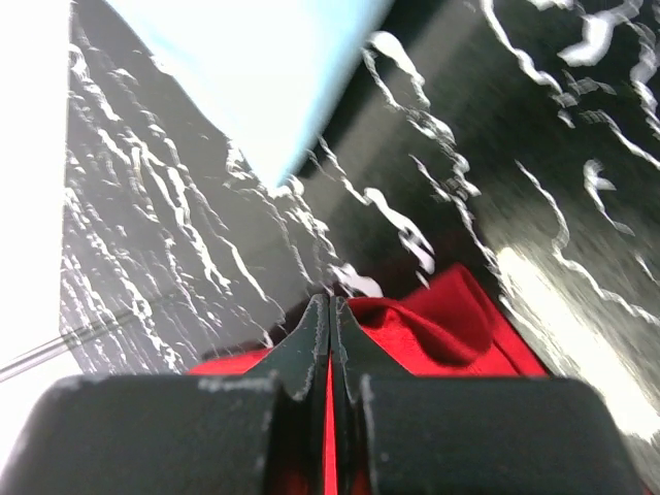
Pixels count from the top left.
Which is farther from the spot the photo was taken from, point (429, 164) or point (21, 293)? Tell me briefly.
Answer:
point (21, 293)
Who's closer to the camera, point (446, 151) or point (230, 59)? Tell me briefly.
Answer:
Pretty sure it's point (446, 151).
Point (351, 58) — depth? Tell me briefly.
Answer:
Estimated at 17.1cm.
How far would I have to move to get from point (21, 293) to point (637, 458) in a straight line? Tell me briefly.
Answer:
Best guess: 83.9cm.
How much is the distance from point (429, 164) to point (351, 58)? Tell me briefly.
Answer:
Best guess: 5.8cm.
distance from point (118, 174) to point (230, 59)? Tell me briefly.
Answer:
I get 25.9cm.
